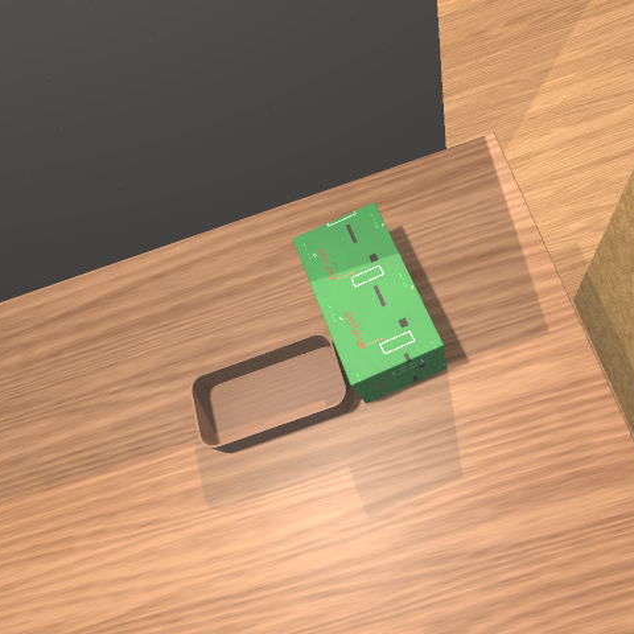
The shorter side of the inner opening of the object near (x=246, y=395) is 0.09 m.
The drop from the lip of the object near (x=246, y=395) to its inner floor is 0.05 m.
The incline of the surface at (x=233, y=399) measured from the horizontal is 0°.
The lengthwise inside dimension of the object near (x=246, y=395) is 0.18 m.
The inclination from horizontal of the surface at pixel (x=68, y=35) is 90°.
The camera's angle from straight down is 25°.
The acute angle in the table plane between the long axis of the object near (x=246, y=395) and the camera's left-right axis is 16°.
